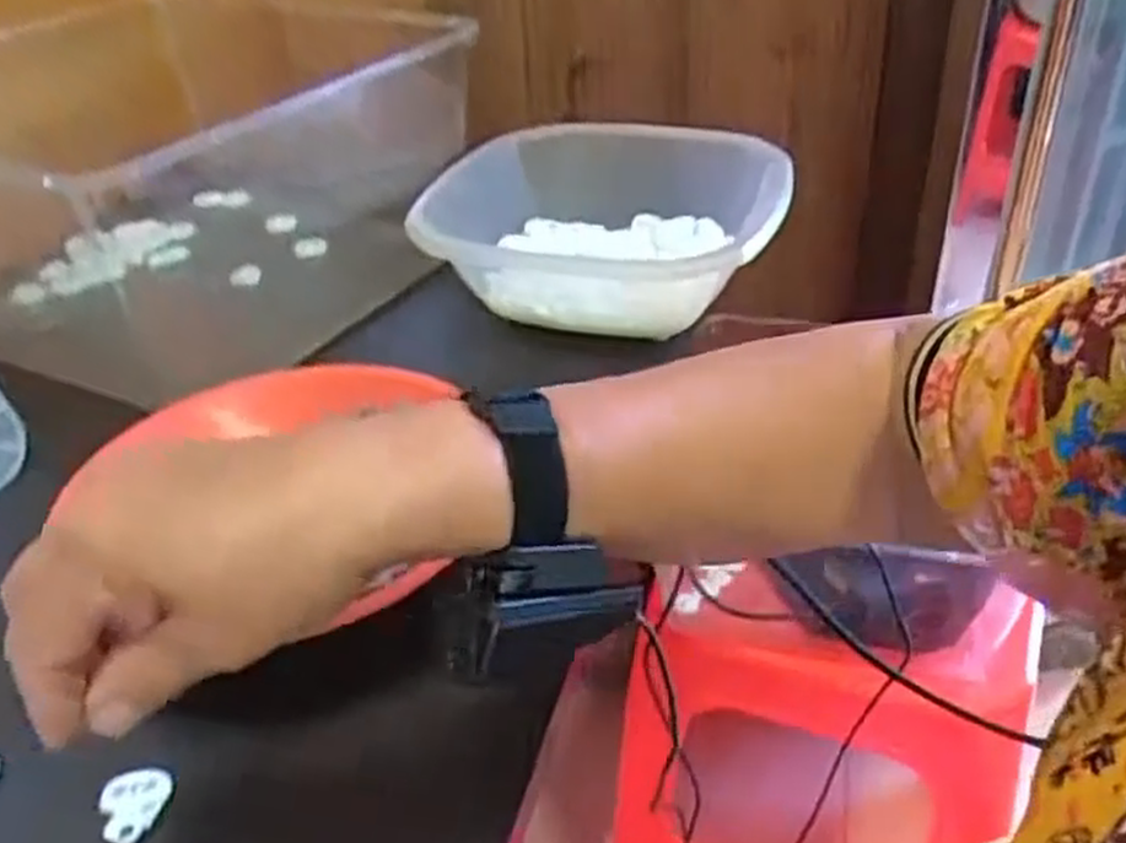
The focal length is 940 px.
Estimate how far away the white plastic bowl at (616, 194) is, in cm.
58.7
